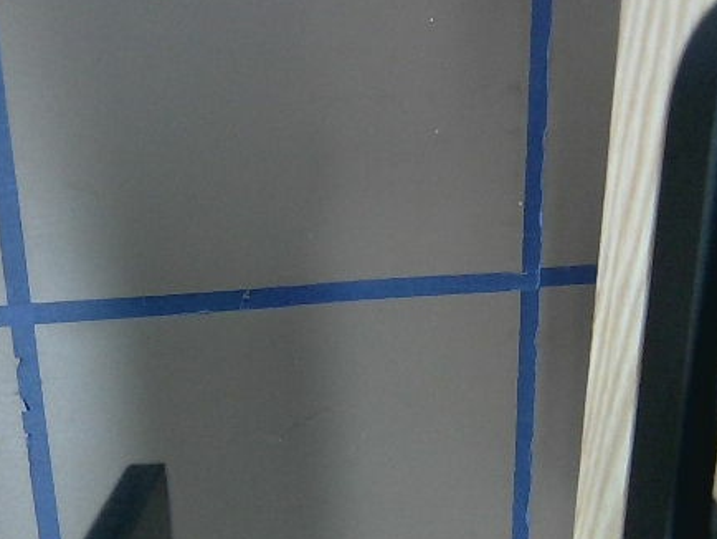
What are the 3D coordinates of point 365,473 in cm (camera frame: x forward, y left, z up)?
(38.7, -0.4, -10.3)

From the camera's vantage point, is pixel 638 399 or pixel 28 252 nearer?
pixel 638 399

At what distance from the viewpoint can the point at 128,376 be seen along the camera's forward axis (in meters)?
0.35

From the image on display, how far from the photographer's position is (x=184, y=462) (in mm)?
369

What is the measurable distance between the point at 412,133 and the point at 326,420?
144mm

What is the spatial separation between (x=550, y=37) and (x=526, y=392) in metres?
0.17

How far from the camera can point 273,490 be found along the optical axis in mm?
381

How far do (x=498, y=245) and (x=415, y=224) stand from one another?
4.3 centimetres

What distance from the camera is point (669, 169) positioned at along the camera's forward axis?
11.0 cm

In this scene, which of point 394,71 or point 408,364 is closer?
point 394,71

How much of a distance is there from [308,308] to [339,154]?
7.3cm

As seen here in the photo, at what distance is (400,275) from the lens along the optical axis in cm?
36.8

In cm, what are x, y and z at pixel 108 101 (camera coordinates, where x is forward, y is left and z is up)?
(32.8, 10.6, 7.1)

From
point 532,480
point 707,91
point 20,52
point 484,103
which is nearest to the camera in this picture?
point 707,91

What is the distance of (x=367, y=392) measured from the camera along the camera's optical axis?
0.38m

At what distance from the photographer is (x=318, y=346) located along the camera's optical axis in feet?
1.21

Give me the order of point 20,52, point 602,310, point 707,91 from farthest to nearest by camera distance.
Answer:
point 20,52 > point 602,310 > point 707,91

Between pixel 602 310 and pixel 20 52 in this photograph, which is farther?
pixel 20 52

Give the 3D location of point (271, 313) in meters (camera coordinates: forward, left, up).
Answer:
(0.361, 0.041, -0.021)

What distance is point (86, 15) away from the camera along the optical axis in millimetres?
320

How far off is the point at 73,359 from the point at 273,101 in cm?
14.7

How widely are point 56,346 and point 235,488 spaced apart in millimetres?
110

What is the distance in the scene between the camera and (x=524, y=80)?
14.08 inches
